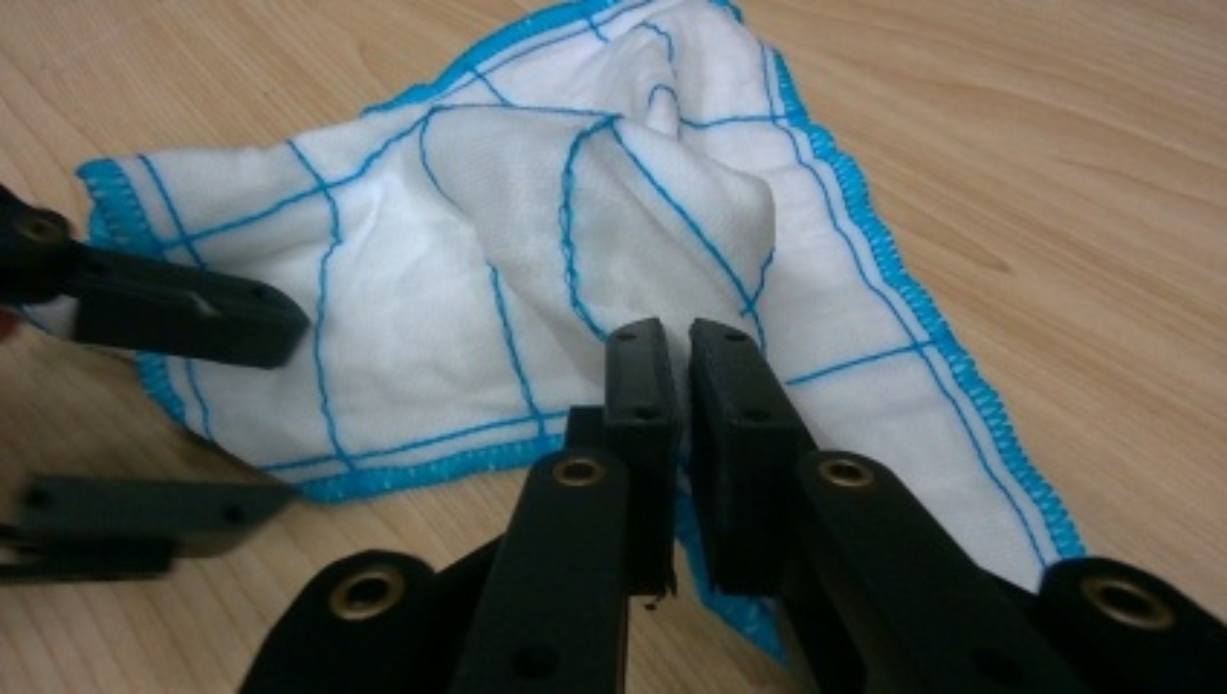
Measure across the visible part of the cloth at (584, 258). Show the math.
True size: about 19.8 cm
Endpoints: (87, 196), (926, 301)
Apparent size = sqrt((926 - 87)^2 + (301 - 196)^2) = 846 px
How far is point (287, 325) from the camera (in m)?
0.13
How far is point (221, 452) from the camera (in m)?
0.16
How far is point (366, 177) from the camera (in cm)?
15.6
